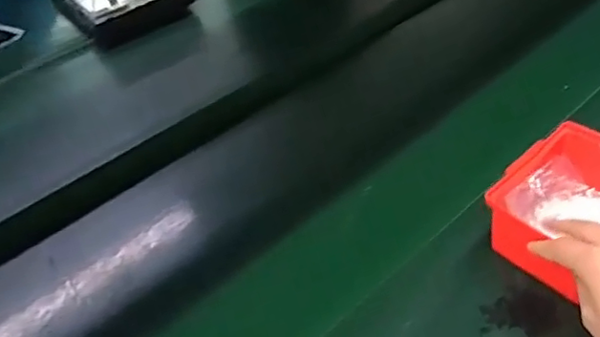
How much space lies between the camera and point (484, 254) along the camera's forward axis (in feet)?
1.617

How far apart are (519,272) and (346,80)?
0.411 metres

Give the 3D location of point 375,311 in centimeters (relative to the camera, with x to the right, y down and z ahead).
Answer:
(6.2, 11.6, 48.0)

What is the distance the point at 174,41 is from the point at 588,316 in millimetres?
755

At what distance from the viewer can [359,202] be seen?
559mm

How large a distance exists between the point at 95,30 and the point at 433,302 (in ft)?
2.073

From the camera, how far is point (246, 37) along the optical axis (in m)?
1.060

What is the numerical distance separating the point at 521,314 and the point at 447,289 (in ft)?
0.205

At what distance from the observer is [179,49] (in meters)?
0.951

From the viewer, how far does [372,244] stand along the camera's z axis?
0.549m

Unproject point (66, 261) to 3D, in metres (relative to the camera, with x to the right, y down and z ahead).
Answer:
(-0.217, 0.086, 0.611)

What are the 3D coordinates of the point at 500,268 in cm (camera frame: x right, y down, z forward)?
(16.7, 8.4, 47.5)

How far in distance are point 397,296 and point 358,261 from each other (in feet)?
0.214

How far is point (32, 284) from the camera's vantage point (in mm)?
597

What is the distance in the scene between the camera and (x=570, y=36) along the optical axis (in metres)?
0.685

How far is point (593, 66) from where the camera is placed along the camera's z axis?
682 millimetres

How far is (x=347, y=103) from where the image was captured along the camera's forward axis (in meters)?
0.801

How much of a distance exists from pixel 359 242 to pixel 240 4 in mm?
617
